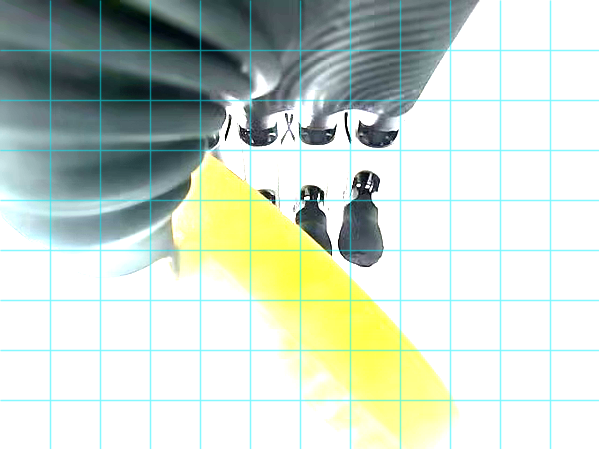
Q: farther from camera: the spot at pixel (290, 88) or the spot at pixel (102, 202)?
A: spot at pixel (290, 88)
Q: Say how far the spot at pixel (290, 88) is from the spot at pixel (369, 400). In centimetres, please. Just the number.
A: 9.2
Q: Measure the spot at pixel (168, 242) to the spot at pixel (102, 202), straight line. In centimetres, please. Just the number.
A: 2.6
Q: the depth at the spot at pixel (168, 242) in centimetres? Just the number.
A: 7.5
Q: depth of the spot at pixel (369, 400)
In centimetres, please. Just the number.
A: 9.2
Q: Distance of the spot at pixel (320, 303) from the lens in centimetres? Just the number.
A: 9.2
